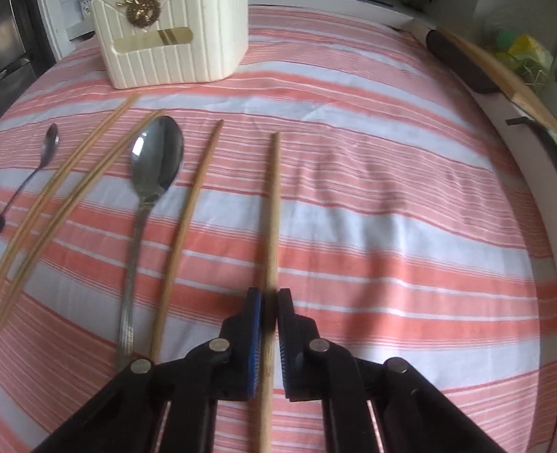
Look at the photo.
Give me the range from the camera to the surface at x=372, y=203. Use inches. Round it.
6 in from the camera.

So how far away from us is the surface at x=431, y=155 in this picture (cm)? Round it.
Roughly 19 cm.

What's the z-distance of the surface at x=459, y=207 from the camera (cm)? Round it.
That's 16 cm.

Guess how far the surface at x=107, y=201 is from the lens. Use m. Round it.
Depth: 0.14 m.

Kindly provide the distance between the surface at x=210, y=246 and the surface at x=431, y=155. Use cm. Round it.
About 19 cm, straight-line.

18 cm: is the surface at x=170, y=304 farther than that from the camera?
no

